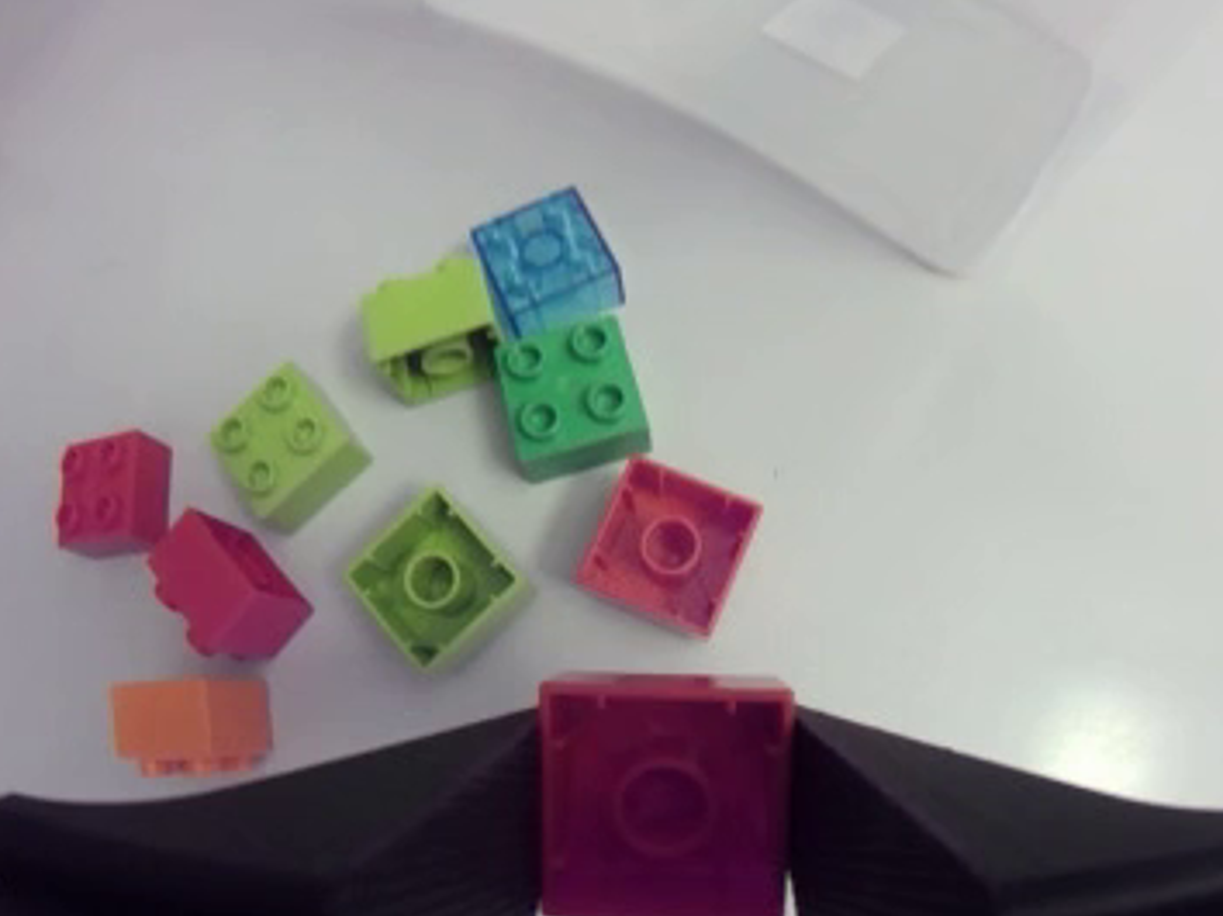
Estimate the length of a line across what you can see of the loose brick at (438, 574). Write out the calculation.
Physical span ≈ 3.2 cm
Edges: (381, 627), (481, 536)
Span in the image = √((481 − 381)² + (627 − 536)²) = 135 px
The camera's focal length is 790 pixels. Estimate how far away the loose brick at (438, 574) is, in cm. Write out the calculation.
Distance from the camera = focal length × physical span ÷ span in the image = 790 × 3.2 ÷ 135 = 18.7 cm
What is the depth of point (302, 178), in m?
0.225
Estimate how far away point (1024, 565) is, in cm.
19.2
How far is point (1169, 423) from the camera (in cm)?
20.1
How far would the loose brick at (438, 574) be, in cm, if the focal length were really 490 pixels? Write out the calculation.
Distance from the camera = focal length × physical span ÷ span in the image = 490 × 3.2 ÷ 135 = 11.6 cm
